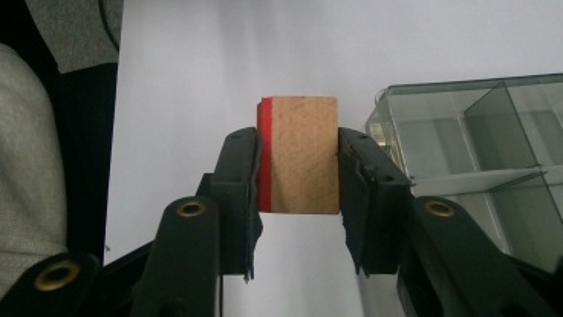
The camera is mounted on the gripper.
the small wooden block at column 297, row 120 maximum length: 29 millimetres
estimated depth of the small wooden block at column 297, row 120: 85 millimetres
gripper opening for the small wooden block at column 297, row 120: 19 millimetres
